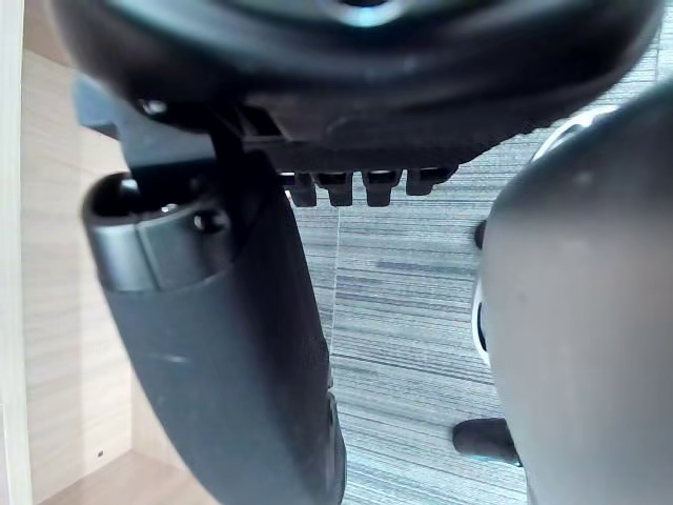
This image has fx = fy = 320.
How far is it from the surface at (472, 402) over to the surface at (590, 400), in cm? 54.6 cm or so.
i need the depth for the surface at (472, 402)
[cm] That's 57.9 cm.
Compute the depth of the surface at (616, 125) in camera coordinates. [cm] Around 9.9 cm.
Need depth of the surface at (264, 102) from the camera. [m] The camera is 0.049 m from the surface at (264, 102).
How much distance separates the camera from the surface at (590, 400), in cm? Estimated at 10.3 cm.
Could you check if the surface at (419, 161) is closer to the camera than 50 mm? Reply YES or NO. NO
